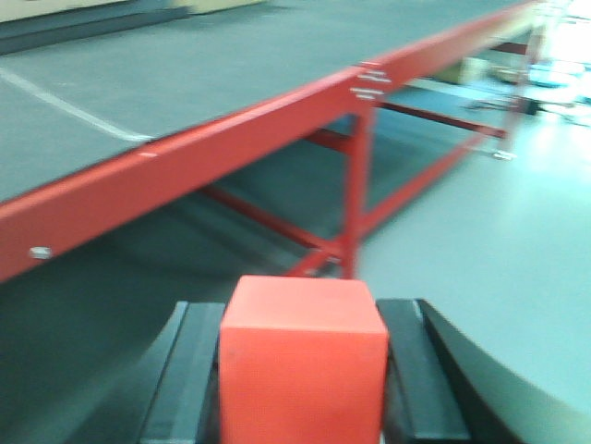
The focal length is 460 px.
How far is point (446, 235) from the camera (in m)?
1.746
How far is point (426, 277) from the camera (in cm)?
154.8
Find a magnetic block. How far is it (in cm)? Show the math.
Pixel: (302, 365)
Edges: (218, 359), (387, 359)
Size in the image = 387 - 218 = 169 px
Actual size ≈ 3.6 cm
Distance from the camera = focal length · actual size / size in the image = 460 · 3.6 / 169 = 9.8 cm
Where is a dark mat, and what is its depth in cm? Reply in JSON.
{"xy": [232, 65], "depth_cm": 109.7}
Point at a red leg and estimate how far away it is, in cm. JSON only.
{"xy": [359, 185], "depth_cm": 126.1}
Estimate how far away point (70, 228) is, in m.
0.658
